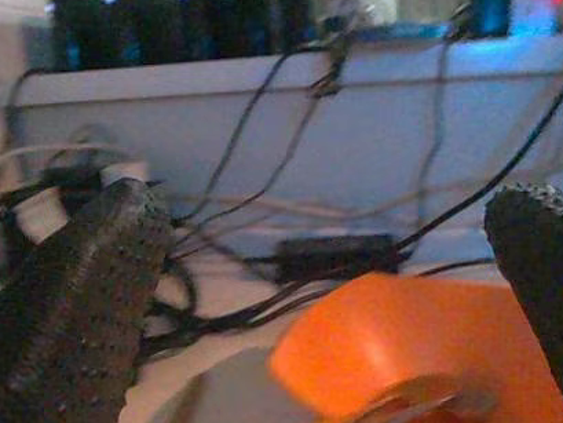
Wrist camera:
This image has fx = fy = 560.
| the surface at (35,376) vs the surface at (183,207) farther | the surface at (183,207) |
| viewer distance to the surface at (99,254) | 77 mm |
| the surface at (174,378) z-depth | 427 mm |
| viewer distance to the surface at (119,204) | 90 mm |
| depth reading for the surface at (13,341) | 63 mm |
